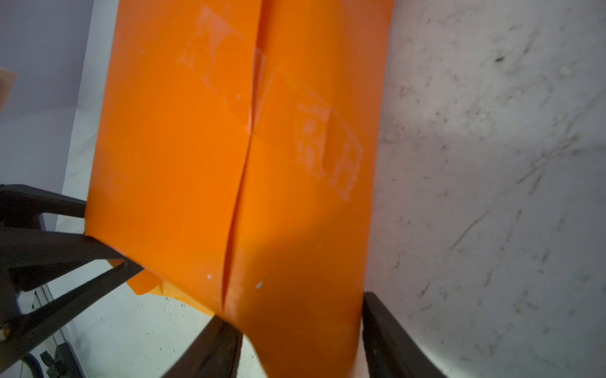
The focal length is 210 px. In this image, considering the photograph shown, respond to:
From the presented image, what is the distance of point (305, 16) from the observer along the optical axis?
0.06 metres

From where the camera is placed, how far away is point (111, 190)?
10.2cm

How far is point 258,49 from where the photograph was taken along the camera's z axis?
0.06 meters

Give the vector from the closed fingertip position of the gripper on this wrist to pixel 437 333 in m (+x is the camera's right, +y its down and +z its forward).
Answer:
(0.066, 0.016, 0.006)

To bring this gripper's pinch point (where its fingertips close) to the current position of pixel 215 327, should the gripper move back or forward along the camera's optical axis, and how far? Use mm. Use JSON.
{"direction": "back", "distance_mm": 21}

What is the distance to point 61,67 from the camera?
16.10 inches

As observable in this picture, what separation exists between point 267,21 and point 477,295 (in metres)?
0.13

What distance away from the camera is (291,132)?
6.3cm

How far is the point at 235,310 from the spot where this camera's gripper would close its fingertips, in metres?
0.04

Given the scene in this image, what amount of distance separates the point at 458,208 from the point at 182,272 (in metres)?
0.12

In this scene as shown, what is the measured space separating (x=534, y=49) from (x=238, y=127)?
5.03 inches

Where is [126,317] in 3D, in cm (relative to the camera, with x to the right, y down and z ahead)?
(-20.4, 14.9, 25.0)

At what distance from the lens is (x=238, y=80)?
0.208 feet

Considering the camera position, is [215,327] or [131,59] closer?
[215,327]

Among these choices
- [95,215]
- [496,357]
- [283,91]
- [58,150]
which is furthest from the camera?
[58,150]

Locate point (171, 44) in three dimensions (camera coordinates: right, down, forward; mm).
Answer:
(-47, -48, 78)

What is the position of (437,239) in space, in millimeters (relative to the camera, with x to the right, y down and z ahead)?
(67, 26, 103)

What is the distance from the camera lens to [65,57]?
41.0 cm

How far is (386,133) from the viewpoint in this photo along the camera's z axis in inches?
4.67

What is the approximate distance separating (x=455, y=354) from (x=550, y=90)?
114 mm

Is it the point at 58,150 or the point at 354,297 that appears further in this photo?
the point at 58,150

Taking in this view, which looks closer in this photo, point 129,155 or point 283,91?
point 283,91

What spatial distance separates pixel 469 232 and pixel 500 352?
47 mm

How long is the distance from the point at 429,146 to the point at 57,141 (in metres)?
0.64

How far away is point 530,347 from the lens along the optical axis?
85 millimetres

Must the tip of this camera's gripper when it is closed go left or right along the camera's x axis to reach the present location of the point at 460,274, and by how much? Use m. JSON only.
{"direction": "right", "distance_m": 0.075}

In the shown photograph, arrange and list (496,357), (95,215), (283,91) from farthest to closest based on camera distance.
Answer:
(95,215), (496,357), (283,91)
